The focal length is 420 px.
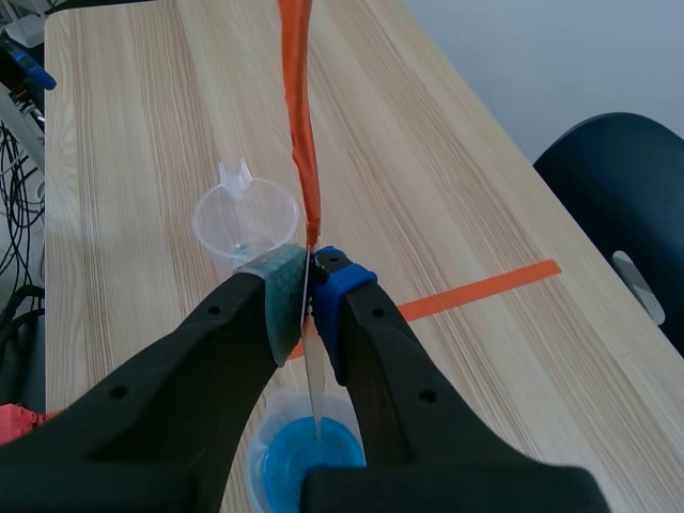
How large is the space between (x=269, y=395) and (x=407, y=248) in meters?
0.219

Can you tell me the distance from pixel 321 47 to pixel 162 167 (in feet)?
1.095

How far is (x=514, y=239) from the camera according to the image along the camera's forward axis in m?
0.500

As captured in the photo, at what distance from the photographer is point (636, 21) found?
2.457ft

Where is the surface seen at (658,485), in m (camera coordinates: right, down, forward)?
(0.276, 0.206, 0.368)

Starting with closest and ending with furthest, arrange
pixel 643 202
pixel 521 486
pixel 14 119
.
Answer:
pixel 521 486
pixel 643 202
pixel 14 119

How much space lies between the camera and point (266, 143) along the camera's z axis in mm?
552

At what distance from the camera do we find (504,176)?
21.81 inches

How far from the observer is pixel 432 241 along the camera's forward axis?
49.0 cm

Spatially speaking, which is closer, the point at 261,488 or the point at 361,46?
the point at 261,488

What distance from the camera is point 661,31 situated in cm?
73.3

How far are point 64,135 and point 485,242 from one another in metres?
0.547

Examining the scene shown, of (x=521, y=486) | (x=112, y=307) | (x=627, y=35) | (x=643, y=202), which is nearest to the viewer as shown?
(x=521, y=486)

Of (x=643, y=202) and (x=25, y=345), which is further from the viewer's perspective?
(x=25, y=345)

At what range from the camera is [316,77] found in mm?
634

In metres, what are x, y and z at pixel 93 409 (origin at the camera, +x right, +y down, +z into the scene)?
(-0.037, 0.023, 0.061)

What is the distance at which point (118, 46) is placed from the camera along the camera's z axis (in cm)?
63.5

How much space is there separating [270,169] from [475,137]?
0.289 meters

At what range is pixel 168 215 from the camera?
0.480 meters

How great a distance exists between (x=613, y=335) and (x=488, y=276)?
0.143m

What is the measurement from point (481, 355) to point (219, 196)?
302mm

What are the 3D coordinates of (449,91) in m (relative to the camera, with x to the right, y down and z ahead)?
(0.155, -0.251, 0.641)

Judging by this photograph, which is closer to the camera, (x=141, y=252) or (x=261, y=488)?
(x=261, y=488)
